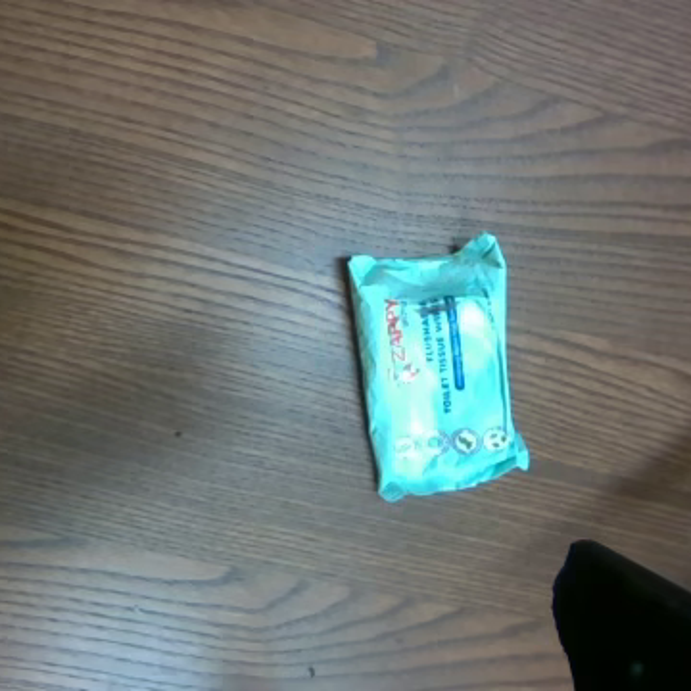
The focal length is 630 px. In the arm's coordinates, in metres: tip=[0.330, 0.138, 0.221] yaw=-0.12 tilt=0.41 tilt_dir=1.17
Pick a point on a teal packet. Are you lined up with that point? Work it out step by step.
Teal packet: at (430, 300)
Going straight down, the gripper lands at: (202, 383)
Gap right in the image ~ 0.113 m
Gap up in the image ~ 0.044 m
Image right, in the arm's axes = (cos(yaw), sin(yaw)) = (cos(-0.12), sin(-0.12)) = (0.993, -0.120)
Image up, in the arm's axes = (-sin(yaw), cos(yaw)) = (0.120, 0.993)
Move = gap right * image right + gap up * image up = 0.113 * (0.993, -0.120) + 0.044 * (0.120, 0.993) = (0.117, 0.030) m
Goal = tip + move = (0.330, 0.138) + (0.117, 0.030) = (0.447, 0.168) m
Distance to move = sqrt(0.117**2 + 0.030**2) = 0.121 m
Lined up (within 0.02 m)? 0.121 >= 0.02, so no
